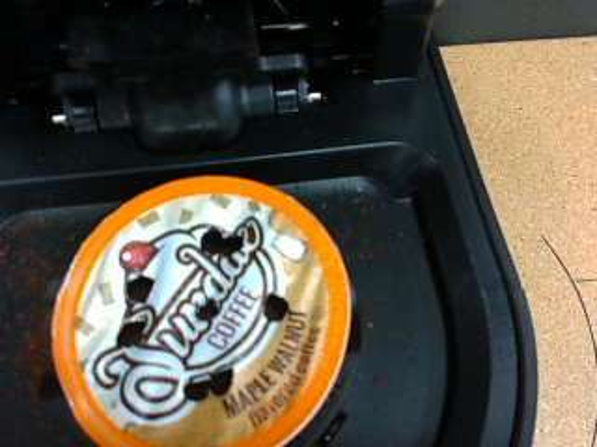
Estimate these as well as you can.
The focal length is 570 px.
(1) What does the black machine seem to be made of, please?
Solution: It seems to be made mostly of black plastic.
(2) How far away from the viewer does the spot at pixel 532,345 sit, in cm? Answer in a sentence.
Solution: From the look of it, the spot at pixel 532,345 is 10.3 cm from the camera.
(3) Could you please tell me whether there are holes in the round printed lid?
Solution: Yes, there are several.
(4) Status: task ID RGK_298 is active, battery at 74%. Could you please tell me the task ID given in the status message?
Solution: The task ID is RGK_298.
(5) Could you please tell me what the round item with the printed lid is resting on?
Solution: A black plastic tray or machine surface
